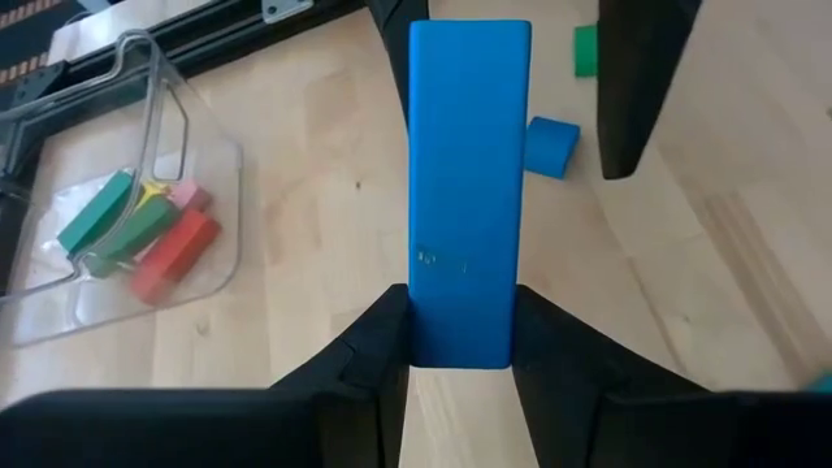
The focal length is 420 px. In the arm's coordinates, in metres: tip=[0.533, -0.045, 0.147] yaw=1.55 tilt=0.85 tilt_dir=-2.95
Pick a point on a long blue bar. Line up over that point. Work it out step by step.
Long blue bar: pixel (468, 183)
Where the gripper would land: (458, 312)
Gap right in the image ≈ 0.009 m
Gap up in the image ≈ 0.017 m
Image right, in the arm's axes = (cos(yaw), sin(yaw)) = (cos(1.55), sin(1.55)) = (0.021, 1.000)
Image up, in the arm's axes = (-sin(yaw), cos(yaw)) = (-1.000, 0.021)
Move = gap right × image right + gap up × image up = 0.009 × (0.021, 1.000) + 0.017 × (-1.000, 0.021) = (-0.017, 0.009) m
Target = tip + move = (0.533, -0.045) + (-0.017, 0.009) = (0.516, -0.036) m
Length of the move = √((-0.017)² + 0.009²) = 0.019 m
Lined up before moving (within 0.02 m)? 0.019 < 0.02, so yes
